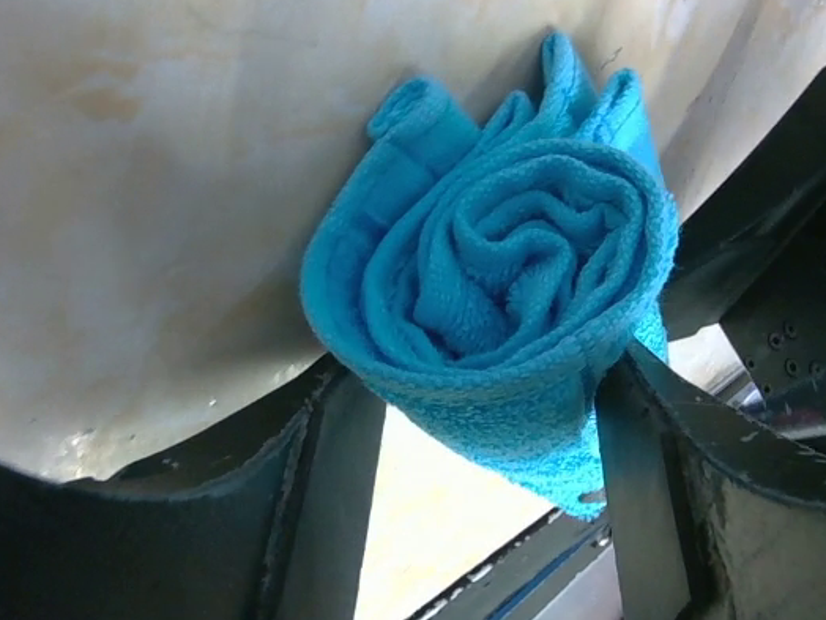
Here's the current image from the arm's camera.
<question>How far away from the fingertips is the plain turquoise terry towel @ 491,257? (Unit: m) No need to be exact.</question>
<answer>0.03 metres.</answer>
